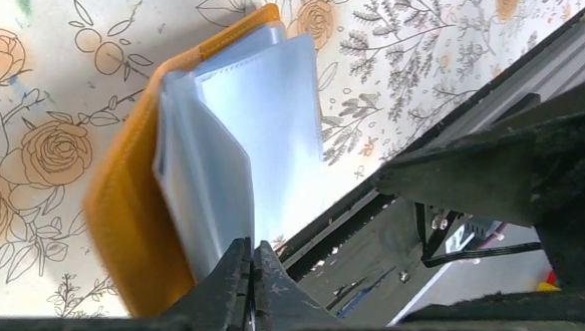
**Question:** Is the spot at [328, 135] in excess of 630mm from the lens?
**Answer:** No

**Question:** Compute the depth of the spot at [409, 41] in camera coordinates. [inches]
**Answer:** Estimated at 11.8in.

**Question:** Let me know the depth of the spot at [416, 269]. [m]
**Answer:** Roughly 0.382m.

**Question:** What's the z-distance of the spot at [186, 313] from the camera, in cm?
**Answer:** About 8.0cm from the camera.

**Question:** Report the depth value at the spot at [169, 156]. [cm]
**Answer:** I'd estimate 14.1cm.

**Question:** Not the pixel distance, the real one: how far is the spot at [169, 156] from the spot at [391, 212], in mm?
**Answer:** It's about 230mm.

